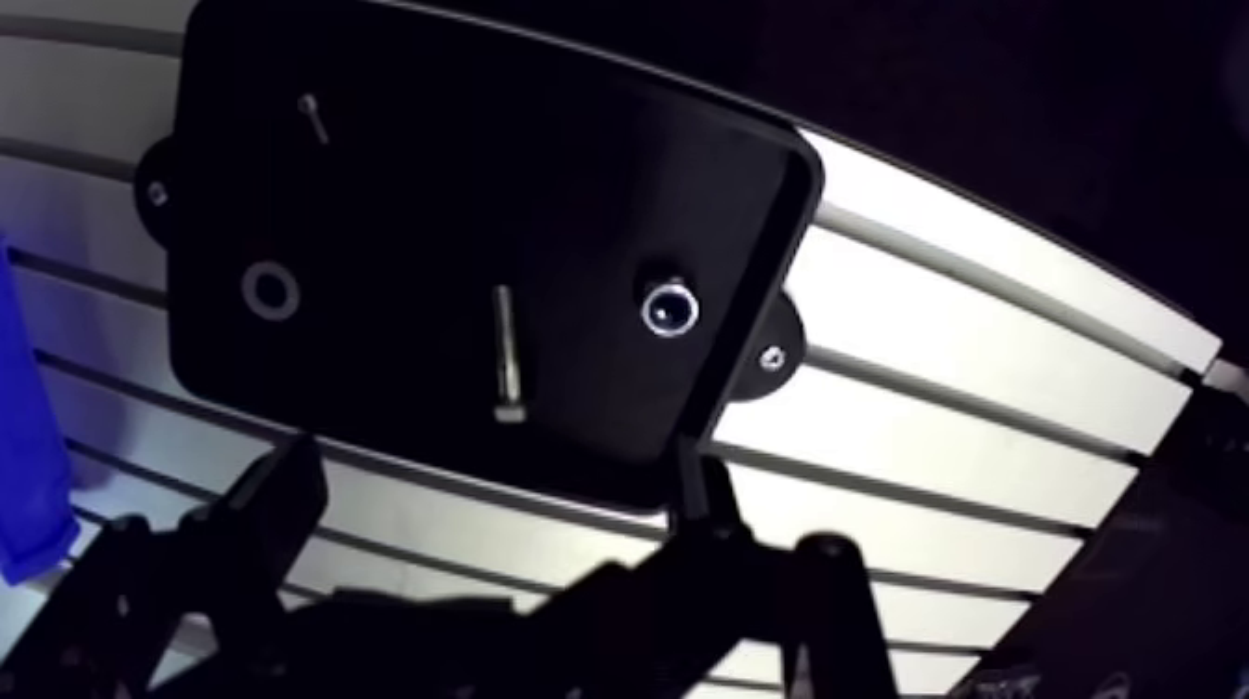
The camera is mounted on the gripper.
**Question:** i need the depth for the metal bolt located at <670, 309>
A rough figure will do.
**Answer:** The metal bolt located at <670, 309> is at a depth of 23 cm.

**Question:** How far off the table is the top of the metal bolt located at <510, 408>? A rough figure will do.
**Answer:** The top of the metal bolt located at <510, 408> is 2 cm above the table.

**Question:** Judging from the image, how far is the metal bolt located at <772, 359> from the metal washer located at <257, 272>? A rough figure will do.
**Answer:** Between the metal bolt located at <772, 359> and the metal washer located at <257, 272>, the distance is 18 cm.

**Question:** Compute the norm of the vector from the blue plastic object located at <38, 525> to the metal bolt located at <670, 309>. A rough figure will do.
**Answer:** Between the blue plastic object located at <38, 525> and the metal bolt located at <670, 309>, the distance is 31 cm.

